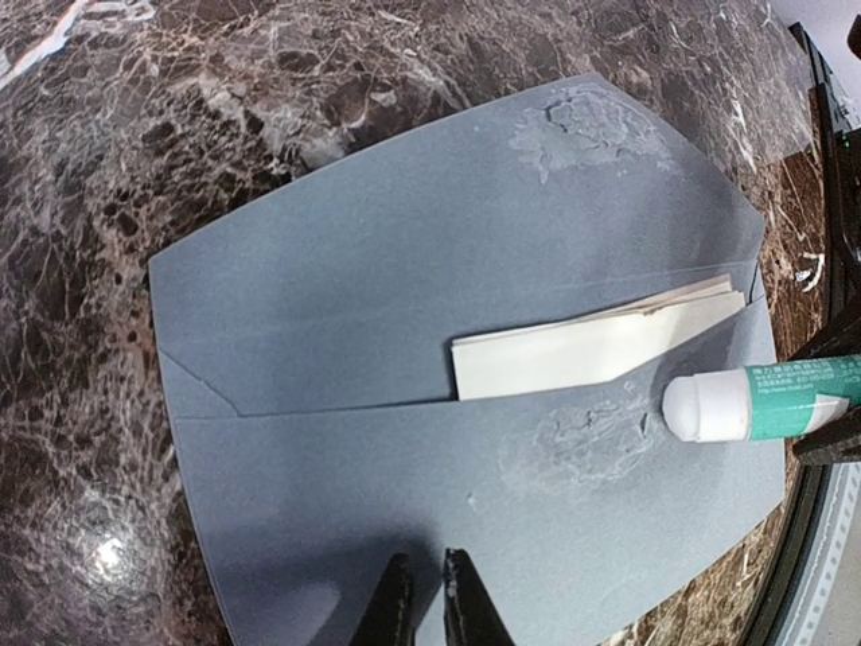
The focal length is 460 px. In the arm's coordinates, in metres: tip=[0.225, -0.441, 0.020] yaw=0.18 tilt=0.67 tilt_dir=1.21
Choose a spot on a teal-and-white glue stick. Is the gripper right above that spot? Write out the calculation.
Teal-and-white glue stick: at (784, 400)
Spot straight below the gripper: (424, 564)
Gap right in the picture: about 0.096 m
Gap up in the picture: about 0.031 m
Picture right, in the arm's axes = (cos(yaw), sin(yaw)) = (cos(0.18), sin(0.18)) = (0.984, 0.179)
Picture up, in the arm's axes = (-sin(yaw), cos(yaw)) = (-0.179, 0.984)
Move = gap right * picture right + gap up * picture up = 0.096 * (0.984, 0.179) + 0.031 * (-0.179, 0.984) = (0.089, 0.048) m
New position = tip + move = (0.225, -0.441) + (0.089, 0.048) = (0.314, -0.393) m
Distance to move = sqrt(0.089^2 + 0.048^2) = 0.101 m
Lined up (within 0.02 m)? 0.101 >= 0.02, so no
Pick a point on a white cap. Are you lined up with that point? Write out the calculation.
White cap: at (706, 407)
Spot straight below the gripper: (424, 564)
Gap right in the picture: about 0.082 m
Gap up in the picture: about 0.031 m
Picture right, in the arm's axes = (cos(yaw), sin(yaw)) = (cos(0.18), sin(0.18)) = (0.984, 0.179)
Picture up, in the arm's axes = (-sin(yaw), cos(yaw)) = (-0.179, 0.984)
Move = gap right * picture right + gap up * picture up = 0.082 * (0.984, 0.179) + 0.031 * (-0.179, 0.984) = (0.075, 0.045) m
New position = tip + move = (0.225, -0.441) + (0.075, 0.045) = (0.300, -0.396) m
Distance to move = sqrt(0.075^2 + 0.045^2) = 0.087 m
Lined up (within 0.02 m)? 0.087 >= 0.02, so no
